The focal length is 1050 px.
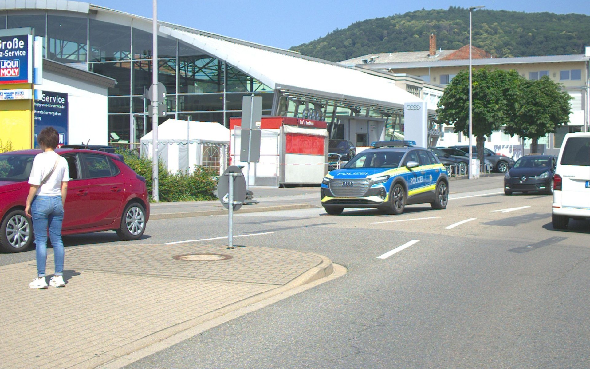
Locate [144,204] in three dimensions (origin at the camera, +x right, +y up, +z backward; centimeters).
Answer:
(-232, -37, -1653)

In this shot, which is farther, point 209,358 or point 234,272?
point 234,272

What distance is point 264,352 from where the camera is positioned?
8130 millimetres

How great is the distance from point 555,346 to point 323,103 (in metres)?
48.5

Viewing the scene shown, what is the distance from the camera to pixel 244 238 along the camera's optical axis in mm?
16955

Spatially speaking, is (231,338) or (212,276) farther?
(212,276)

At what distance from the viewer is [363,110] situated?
2410 inches

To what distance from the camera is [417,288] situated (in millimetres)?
11715

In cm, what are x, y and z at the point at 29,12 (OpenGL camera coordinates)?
(-1570, 994, -6262)

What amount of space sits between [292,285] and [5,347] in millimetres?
4045

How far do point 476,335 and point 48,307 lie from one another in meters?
3.93

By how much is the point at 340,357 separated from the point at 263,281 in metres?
3.74

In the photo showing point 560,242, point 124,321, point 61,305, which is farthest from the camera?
point 560,242

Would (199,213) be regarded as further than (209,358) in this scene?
Yes

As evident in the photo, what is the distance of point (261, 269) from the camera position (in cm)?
1238

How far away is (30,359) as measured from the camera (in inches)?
303

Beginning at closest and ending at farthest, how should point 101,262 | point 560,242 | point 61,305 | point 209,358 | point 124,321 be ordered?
1. point 209,358
2. point 124,321
3. point 61,305
4. point 101,262
5. point 560,242

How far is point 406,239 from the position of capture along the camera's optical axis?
17.5 metres

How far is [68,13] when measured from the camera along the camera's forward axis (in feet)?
201

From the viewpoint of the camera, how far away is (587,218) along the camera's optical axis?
19.7m

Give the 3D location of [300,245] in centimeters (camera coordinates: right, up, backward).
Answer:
(12, -97, -1602)

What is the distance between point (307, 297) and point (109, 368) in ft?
12.0

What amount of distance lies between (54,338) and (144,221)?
8.07m
